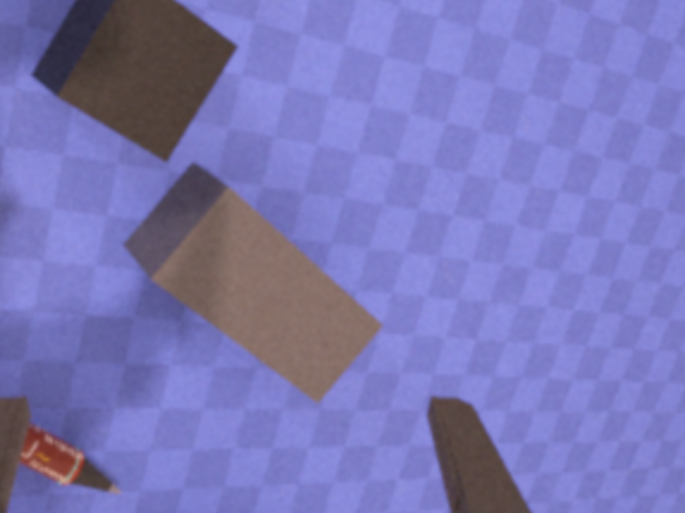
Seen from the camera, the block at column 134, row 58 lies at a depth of 231 millimetres.
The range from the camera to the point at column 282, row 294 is 302 millimetres.
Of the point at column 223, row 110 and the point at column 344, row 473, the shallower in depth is the point at column 223, row 110.
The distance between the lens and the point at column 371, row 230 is 361 millimetres.
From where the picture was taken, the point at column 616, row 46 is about 400 millimetres away.
